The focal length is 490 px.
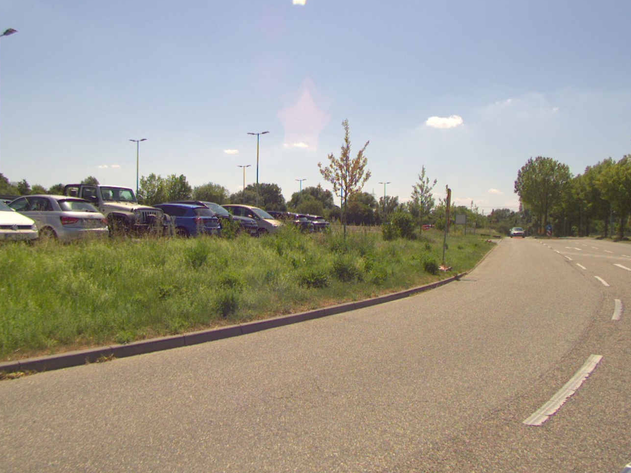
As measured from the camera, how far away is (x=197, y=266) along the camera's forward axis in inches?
378

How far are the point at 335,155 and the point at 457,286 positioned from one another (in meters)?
7.27

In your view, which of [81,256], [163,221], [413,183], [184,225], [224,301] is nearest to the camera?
[224,301]

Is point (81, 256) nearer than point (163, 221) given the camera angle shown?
Yes

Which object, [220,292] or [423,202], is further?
[423,202]

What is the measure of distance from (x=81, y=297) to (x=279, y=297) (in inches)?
135

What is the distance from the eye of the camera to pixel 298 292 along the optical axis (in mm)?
8877

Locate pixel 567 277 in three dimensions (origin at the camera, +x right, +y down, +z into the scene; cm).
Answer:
(740, 117, 1558)

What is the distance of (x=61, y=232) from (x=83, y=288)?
4884 mm

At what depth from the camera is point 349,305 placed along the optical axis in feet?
30.0

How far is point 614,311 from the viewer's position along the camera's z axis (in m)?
9.56

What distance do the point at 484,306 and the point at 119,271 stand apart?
6935 mm

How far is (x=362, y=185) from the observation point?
1823 centimetres

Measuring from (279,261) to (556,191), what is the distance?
69523 mm

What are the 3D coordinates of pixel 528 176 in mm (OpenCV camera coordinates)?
(28373, -7882, 69687)

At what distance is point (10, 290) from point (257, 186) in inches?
1796

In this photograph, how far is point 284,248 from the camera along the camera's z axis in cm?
1428

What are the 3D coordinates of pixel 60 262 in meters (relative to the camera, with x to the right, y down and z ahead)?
(-4.38, 0.43, 7.89)

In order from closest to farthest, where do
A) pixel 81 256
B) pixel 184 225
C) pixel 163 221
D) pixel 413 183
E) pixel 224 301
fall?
pixel 224 301, pixel 81 256, pixel 163 221, pixel 184 225, pixel 413 183

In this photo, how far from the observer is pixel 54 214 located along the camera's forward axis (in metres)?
11.1

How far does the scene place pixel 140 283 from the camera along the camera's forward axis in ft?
25.4

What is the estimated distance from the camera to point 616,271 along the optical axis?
17.5m
